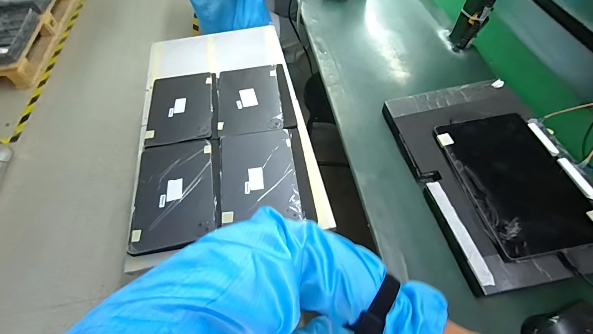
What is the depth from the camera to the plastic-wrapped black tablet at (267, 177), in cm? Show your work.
Opposite edges: (286, 129), (286, 217)
Actual size across the line of sight: about 20.4 cm
Size in the image = 217 - 129 = 88 px
Focal length: about 290 px
Distance from the camera = focal length * actual size / size in the image = 290 * 20.4 / 88 = 67.2 cm
